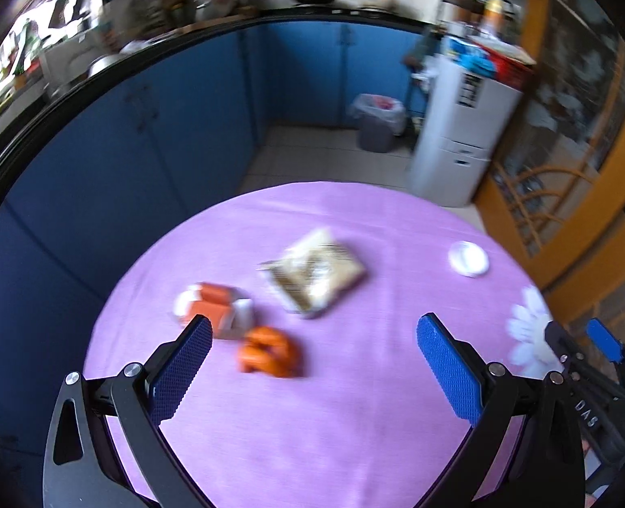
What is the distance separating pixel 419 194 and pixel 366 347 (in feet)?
3.633

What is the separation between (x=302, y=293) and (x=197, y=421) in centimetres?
14.7

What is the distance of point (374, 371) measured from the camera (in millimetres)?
185

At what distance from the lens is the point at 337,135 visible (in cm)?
146.9

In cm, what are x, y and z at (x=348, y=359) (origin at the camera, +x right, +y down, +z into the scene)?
(3.0, 8.7, 19.2)

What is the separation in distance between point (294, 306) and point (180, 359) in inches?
4.98

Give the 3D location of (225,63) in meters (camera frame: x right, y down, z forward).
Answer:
(-0.339, -0.731, 0.711)

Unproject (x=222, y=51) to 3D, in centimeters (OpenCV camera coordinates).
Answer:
(-34.0, -75.4, 65.8)

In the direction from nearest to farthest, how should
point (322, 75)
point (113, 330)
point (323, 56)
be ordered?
point (113, 330)
point (323, 56)
point (322, 75)

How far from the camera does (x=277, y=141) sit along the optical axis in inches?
56.46

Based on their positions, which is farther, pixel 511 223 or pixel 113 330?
pixel 511 223

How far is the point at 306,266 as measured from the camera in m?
0.209

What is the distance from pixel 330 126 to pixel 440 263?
1.534 meters

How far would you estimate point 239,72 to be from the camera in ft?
2.836

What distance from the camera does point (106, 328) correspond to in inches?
7.84

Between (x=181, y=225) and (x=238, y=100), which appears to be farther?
(x=238, y=100)

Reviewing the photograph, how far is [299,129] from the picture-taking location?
59.33 inches

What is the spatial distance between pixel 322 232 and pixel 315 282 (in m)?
0.047

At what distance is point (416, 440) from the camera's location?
0.148m

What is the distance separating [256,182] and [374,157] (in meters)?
0.684

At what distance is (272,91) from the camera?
1.296 m

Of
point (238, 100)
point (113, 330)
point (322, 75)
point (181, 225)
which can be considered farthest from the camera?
point (322, 75)

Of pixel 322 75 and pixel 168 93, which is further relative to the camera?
pixel 322 75
